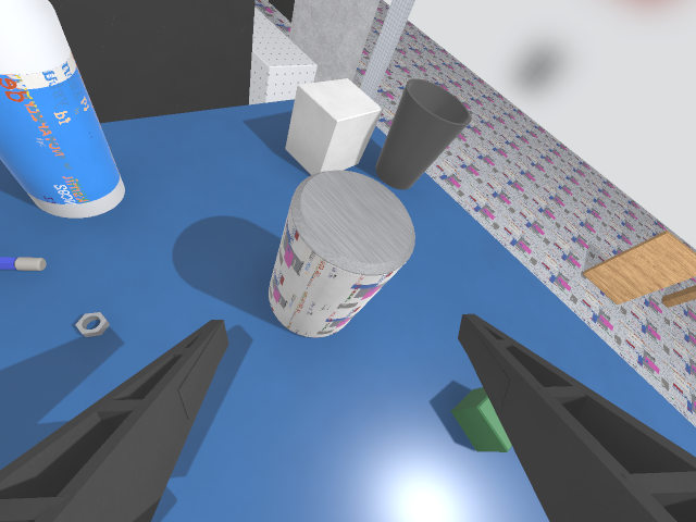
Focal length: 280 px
How much reach is still needed along the approach axis to get level with the point at (x=234, y=150)? No need to be exact. Tell me briefly.
=> Around 0.23 metres to go.
Tell me the along-axis distance from the gripper's tips to the bottle. No need to be exact. Answer in a sentence.
=> I'd say 0.08 metres.
Is the gap between the fingertips and the box at (x=331, y=125) smaller than 0.1 metres?
=> No
Figure out the three-component gripper-frame offset to the can. No need to be exact. Answer in a sentence.
=> It needs 0.00 metres left, 0.02 metres up and 0.03 metres forward.
How much do I need to move up or down, in my own frame, to center the gripper on the bottle? No need to be exact. Tell me briefly.
=> Estimate: 0.08 metres up.
Sideways move to line up with the nut, please. No need to be exact. Tell me briefly.
=> From here, 0.16 metres left.
In 3D, how far are the fingertips from the cube at (x=481, y=423)? No need to be exact. Tell me briefly.
=> Around 0.16 metres, I'd say.
Next target the cup: what gripper-frame move gets the fingertips there? No need to be exact. Answer in a sentence.
=> 0.08 metres right, 0.08 metres up and 0.23 metres forward to get there.
